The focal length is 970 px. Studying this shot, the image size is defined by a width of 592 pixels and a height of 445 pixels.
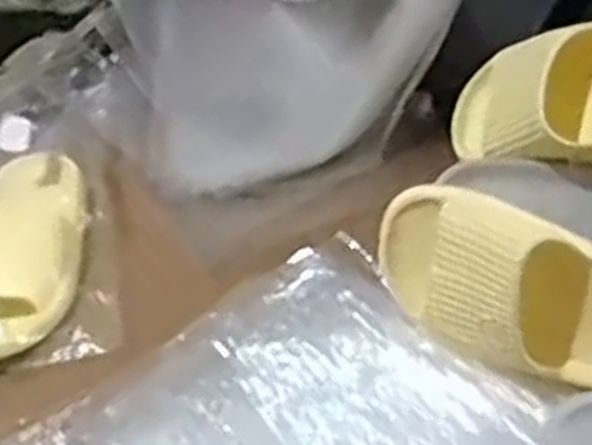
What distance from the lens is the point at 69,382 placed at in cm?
76.3

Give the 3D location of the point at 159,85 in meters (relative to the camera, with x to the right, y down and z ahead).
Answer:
(-0.135, -0.140, 1.071)

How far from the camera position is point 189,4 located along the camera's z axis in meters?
1.183

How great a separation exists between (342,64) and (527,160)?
518 mm

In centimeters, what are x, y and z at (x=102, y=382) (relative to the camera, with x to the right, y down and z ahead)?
(-13.8, 11.8, 74.6)

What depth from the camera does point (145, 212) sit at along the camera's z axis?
918 mm

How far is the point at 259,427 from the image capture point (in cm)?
64.7

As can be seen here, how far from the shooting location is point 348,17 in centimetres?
121.6

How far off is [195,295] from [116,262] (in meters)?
0.087

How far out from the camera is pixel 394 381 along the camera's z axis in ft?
2.161

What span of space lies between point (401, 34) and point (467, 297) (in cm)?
38.9

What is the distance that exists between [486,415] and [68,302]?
367 millimetres

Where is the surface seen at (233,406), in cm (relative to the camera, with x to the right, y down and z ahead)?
(-4.0, 12.3, 66.0)

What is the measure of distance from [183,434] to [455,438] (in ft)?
0.577

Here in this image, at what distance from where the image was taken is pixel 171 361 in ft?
2.305

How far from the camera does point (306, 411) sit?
2.138 ft

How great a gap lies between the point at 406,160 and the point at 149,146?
26.6cm

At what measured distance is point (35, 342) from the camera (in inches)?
31.42
